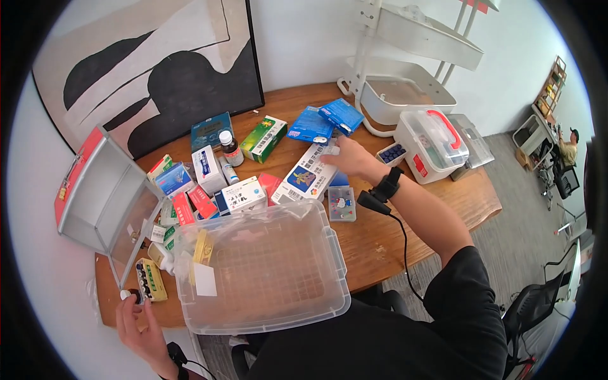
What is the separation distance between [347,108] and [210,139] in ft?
1.42

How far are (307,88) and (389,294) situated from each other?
0.82 metres

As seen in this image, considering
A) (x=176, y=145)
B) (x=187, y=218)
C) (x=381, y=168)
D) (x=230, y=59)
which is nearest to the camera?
(x=381, y=168)

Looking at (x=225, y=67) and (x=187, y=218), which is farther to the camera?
(x=225, y=67)

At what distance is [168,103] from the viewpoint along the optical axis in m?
0.47

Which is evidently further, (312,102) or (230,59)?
(312,102)

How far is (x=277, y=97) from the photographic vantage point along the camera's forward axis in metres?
0.67

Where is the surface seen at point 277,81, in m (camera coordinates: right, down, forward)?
(-0.103, -0.402, 0.662)

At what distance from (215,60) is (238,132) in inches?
9.87

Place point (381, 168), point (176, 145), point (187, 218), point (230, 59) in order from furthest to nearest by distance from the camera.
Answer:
point (176, 145) > point (230, 59) > point (187, 218) > point (381, 168)

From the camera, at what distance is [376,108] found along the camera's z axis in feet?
1.84

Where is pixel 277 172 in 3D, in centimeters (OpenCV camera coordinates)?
(-7.2, -3.7, 51.2)

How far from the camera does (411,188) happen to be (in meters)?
0.32

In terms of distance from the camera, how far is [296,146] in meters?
0.57

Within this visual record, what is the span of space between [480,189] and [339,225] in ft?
1.98

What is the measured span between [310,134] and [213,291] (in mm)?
417

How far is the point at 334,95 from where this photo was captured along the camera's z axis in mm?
701

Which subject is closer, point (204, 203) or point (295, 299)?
point (295, 299)

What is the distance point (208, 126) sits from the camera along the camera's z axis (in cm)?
56.2

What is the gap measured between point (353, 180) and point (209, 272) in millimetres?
418

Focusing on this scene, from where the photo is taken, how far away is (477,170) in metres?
0.58

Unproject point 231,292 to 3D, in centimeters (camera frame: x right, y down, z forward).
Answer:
(-16.5, 24.1, 37.3)

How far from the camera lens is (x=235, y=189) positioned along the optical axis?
0.45 meters
